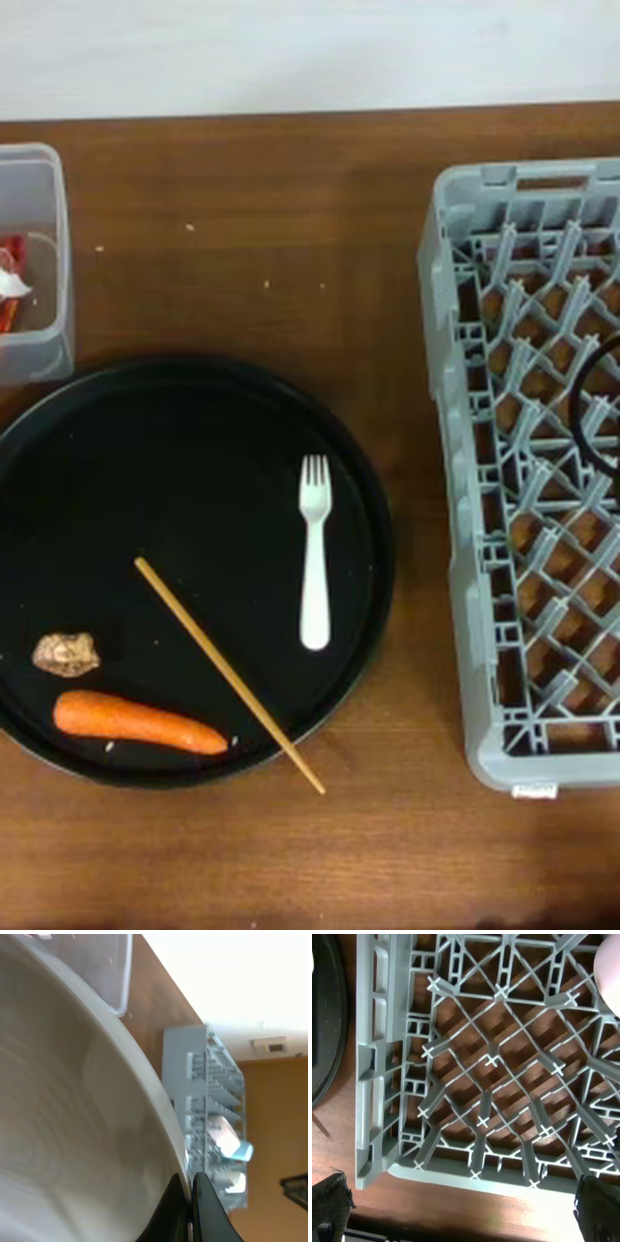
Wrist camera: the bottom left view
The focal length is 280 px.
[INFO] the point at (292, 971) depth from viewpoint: 24.7 inches
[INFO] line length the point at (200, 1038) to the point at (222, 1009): 11.4 inches
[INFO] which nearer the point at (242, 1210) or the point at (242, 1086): the point at (242, 1086)
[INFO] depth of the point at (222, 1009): 32.3 inches
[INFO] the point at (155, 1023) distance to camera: 23.2 inches
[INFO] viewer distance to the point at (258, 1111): 44.5 inches
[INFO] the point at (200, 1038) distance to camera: 23.0 inches
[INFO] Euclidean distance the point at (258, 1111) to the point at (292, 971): 25.2 inches
